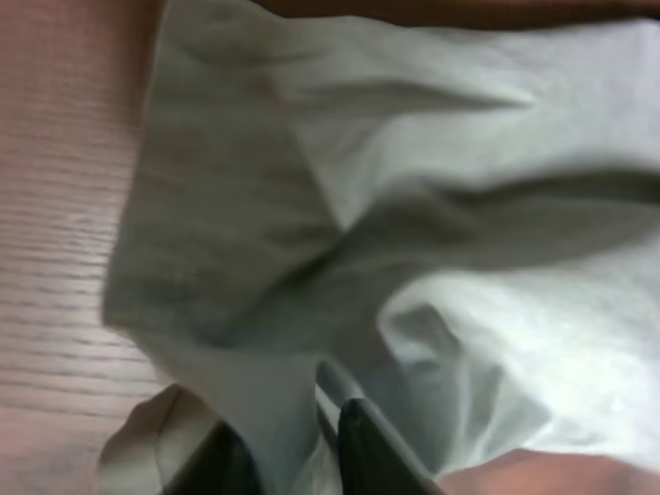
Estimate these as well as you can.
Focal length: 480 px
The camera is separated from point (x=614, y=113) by 7.8 inches.
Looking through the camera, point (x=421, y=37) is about 6.6 inches away.
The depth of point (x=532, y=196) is 8.1 inches.
